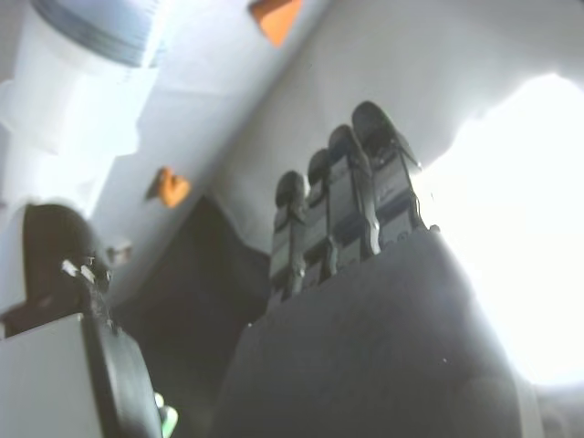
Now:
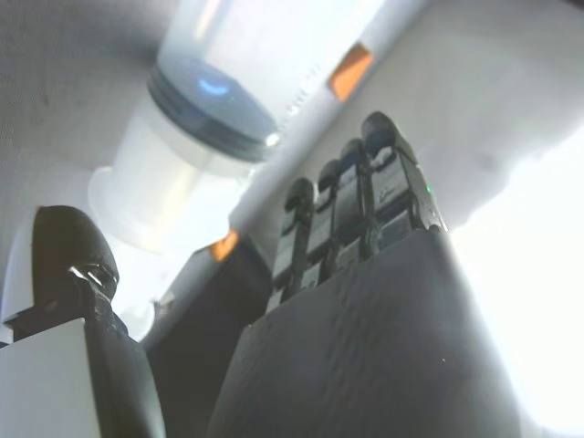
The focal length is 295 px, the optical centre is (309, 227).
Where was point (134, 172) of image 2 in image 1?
[32, 77]
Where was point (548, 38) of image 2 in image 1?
out of view
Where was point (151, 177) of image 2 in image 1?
[45, 80]
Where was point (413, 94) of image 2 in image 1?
[357, 48]
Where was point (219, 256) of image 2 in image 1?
[170, 203]
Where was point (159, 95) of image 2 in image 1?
[45, 4]
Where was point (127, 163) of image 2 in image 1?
[26, 69]
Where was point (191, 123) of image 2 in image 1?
[71, 28]
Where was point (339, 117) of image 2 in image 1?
[288, 70]
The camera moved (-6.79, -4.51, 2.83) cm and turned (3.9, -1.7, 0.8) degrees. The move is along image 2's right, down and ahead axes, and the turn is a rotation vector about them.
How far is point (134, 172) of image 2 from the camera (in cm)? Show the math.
Match in image 1: (32, 77)
Lens distortion: too large to triangulate
Estimated depth ≈ 14.6 cm
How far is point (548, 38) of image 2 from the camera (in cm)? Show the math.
Match in image 1: out of view, so can't triangulate
Estimated depth ≈ 36.0 cm
